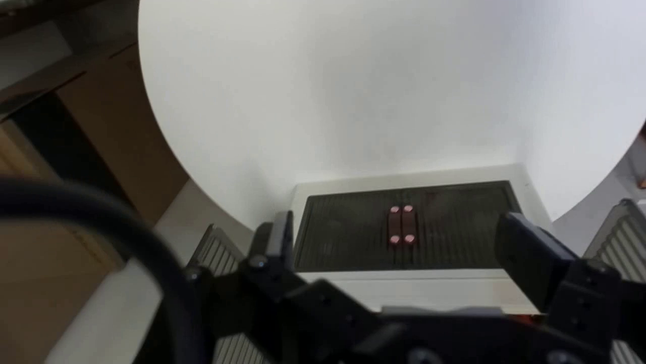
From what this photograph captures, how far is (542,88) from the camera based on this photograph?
1.989 feet

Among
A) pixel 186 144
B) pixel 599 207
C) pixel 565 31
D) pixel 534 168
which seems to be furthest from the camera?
pixel 599 207

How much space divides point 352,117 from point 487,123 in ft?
0.801

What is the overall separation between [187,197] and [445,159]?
1223 mm

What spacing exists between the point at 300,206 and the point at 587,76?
0.553 metres

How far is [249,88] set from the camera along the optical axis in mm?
712

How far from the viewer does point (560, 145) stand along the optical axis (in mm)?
662

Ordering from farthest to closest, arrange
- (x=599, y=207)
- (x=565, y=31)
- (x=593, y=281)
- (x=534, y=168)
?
(x=599, y=207) → (x=534, y=168) → (x=565, y=31) → (x=593, y=281)

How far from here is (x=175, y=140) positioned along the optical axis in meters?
0.824

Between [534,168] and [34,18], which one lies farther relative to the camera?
[34,18]

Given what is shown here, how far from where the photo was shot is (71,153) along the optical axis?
1053mm

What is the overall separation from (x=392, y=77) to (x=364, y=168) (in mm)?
204

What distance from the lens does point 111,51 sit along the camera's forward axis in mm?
1256

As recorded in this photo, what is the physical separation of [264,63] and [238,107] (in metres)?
0.113

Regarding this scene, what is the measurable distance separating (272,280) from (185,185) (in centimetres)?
166.5

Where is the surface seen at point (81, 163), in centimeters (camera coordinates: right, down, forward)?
(-70.8, -5.8, 108.4)

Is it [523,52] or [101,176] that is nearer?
[523,52]

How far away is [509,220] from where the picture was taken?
15.0 cm

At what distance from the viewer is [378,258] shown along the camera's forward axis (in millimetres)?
623

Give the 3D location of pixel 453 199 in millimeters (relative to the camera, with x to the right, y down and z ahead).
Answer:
(240, 30, 683)

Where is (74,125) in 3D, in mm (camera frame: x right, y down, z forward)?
(-711, -167, 1061)

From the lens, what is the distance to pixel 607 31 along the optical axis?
0.541m

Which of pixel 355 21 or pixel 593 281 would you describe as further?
pixel 355 21
